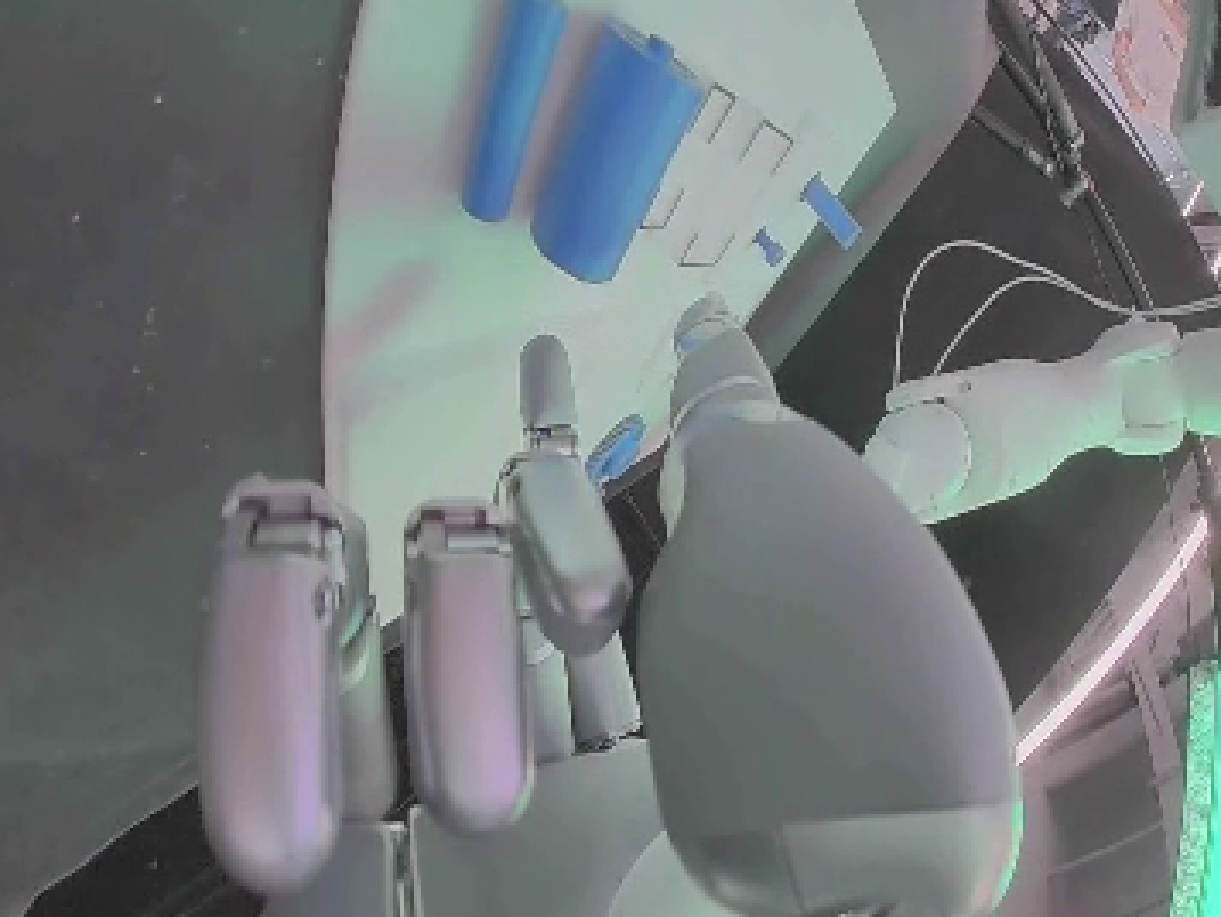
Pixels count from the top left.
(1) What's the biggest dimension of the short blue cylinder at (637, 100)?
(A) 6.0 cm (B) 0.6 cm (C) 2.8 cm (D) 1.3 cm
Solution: A
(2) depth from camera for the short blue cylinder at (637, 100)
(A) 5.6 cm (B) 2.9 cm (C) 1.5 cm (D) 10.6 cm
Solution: D
